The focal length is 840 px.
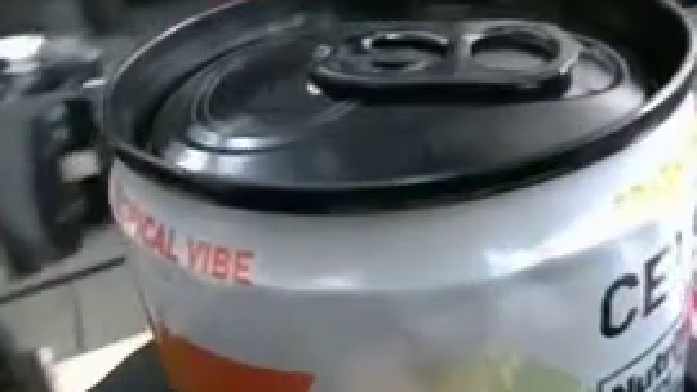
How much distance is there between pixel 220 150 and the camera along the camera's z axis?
72mm

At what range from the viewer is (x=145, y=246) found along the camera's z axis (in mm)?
71

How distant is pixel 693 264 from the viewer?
0.075 m

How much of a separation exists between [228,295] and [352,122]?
0.019 metres

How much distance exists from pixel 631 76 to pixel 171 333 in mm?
47

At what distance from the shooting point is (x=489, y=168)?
0.060 metres

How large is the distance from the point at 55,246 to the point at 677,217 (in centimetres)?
23.8

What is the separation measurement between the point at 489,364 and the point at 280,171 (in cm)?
2.3

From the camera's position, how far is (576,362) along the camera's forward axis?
0.067 m

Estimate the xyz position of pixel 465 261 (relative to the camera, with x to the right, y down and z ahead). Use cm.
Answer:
(0.9, 0.5, 6.1)

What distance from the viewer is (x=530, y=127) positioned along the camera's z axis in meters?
0.069

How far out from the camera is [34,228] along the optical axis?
0.258m

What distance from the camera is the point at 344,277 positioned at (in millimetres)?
62

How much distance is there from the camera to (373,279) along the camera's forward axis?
0.062m

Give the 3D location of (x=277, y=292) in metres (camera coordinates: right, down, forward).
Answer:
(-0.005, 0.007, 0.064)

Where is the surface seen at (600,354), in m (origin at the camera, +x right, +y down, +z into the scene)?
(0.021, 0.013, 0.068)
